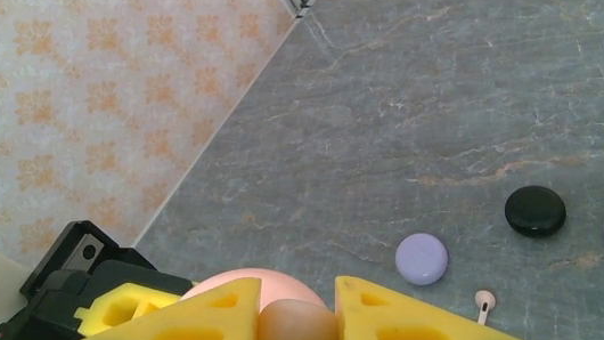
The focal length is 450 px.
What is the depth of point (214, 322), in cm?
7.1
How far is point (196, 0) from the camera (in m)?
0.773
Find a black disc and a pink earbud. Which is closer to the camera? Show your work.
Black disc: at (535, 210), depth ≈ 39.3 cm
Pink earbud: at (295, 333), depth ≈ 8.8 cm
Comparison: 8.8 < 39.3
Answer: pink earbud
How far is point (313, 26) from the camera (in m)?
0.804
